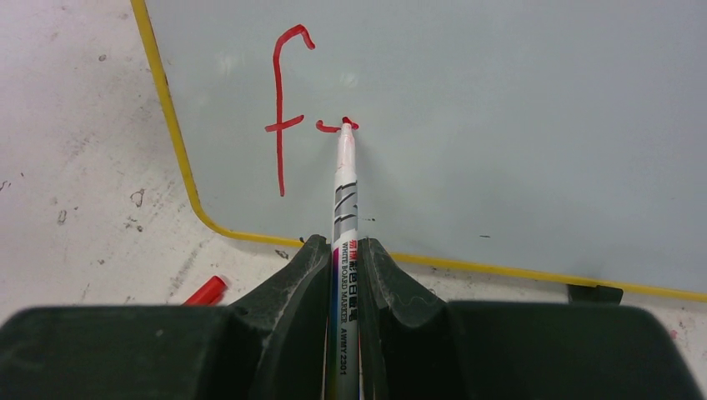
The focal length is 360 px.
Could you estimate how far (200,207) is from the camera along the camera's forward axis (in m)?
0.210

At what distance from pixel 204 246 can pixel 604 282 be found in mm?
256

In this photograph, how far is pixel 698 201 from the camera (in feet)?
0.555

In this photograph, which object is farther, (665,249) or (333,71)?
(665,249)

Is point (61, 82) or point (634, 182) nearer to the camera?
point (634, 182)

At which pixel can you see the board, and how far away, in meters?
(500,125), 0.160 meters

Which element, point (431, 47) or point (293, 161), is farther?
point (293, 161)

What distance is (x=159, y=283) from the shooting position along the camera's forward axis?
25.0cm

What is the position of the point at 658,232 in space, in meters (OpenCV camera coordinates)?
(0.157, 0.017, 0.183)

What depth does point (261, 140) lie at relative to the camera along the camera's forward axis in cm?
17.9

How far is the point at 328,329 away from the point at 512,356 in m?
0.087

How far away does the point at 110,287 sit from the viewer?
0.826ft

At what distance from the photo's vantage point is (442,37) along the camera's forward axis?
14.3cm

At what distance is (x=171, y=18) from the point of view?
0.149 m

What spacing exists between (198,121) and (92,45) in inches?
9.30

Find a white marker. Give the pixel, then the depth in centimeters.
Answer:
[344,192], 14.4 centimeters

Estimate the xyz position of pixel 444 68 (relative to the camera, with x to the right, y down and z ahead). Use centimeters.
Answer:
(3.9, -5.4, 14.9)

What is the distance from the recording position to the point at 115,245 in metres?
0.261

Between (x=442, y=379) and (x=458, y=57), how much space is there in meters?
0.139
